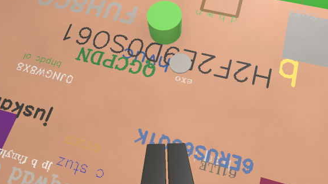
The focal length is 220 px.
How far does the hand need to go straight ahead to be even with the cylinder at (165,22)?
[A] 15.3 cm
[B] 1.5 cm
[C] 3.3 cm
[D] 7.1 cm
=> [A]
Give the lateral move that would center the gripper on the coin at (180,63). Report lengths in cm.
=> right 1.8 cm
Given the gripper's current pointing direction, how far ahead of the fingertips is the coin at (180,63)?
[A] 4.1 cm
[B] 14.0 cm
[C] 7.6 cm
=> [B]
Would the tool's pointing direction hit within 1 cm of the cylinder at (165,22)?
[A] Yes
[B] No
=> [B]
